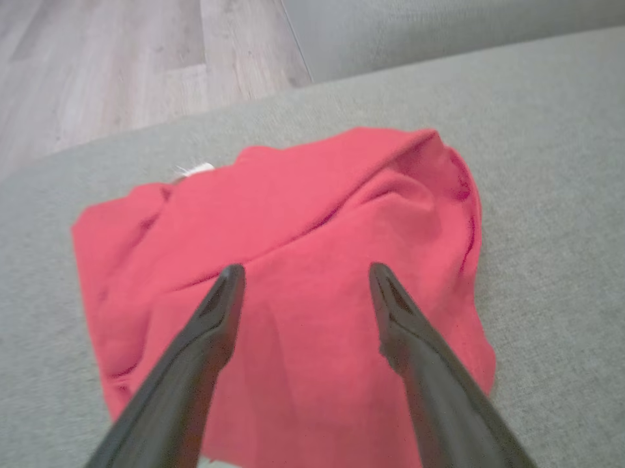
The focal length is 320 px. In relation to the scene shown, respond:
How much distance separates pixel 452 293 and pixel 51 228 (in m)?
0.262

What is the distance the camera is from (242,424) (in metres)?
0.100

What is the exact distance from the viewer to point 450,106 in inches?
9.75

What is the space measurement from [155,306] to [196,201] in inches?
2.18

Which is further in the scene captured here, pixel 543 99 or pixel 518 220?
pixel 543 99

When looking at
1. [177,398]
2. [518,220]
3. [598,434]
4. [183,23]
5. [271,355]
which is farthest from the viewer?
[183,23]

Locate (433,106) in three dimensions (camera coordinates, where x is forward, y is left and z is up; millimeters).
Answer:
(251, -94, 99)

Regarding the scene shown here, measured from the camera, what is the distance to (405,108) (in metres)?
0.251

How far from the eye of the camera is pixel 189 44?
105.4 cm

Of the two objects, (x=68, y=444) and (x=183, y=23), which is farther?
(x=183, y=23)

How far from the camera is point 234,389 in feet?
0.337

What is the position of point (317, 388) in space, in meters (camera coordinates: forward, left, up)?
(0.100, -0.002, -0.050)

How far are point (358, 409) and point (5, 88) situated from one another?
1473 millimetres

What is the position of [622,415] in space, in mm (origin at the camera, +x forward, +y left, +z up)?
(130, -136, -79)

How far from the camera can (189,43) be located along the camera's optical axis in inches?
41.52

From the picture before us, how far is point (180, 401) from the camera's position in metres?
0.060

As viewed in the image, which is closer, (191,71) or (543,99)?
(543,99)

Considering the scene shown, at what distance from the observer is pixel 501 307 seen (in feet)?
0.517

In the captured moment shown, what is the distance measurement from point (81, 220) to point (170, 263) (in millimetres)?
71

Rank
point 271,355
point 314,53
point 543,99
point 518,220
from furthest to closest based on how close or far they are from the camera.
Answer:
point 314,53, point 543,99, point 518,220, point 271,355

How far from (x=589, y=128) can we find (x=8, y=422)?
15.66 inches

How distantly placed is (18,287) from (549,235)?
1.064 feet

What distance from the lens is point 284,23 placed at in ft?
3.548
